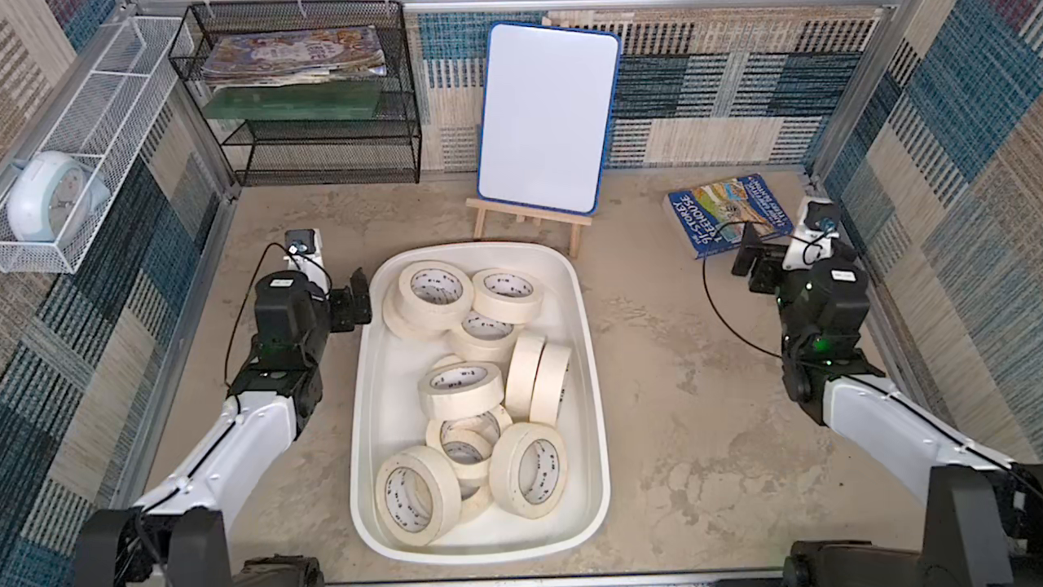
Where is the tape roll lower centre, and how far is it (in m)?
(469, 440), 0.855 m
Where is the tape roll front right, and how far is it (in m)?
(530, 462), 0.858 m
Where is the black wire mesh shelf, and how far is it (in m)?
(325, 93), 1.060 m
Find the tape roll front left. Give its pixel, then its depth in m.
(420, 486), 0.758 m
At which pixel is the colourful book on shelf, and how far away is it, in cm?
(314, 51), 87.8 cm
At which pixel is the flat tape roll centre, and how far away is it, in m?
(471, 387), 0.817 m
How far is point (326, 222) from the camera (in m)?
1.171
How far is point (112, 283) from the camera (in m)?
0.911
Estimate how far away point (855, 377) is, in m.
0.624
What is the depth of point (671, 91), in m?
1.151
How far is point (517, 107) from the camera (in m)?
1.020
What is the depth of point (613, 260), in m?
1.116
